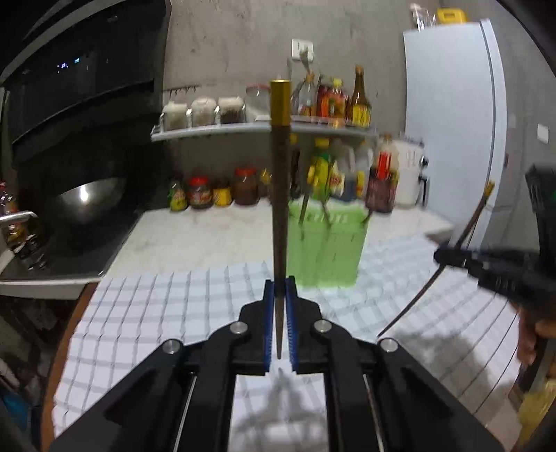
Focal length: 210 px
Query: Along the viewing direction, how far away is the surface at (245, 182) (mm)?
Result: Approx. 723 mm.
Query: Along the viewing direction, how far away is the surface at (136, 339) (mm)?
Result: Approx. 249 mm.
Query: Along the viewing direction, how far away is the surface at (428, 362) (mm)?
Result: Approx. 216 mm.
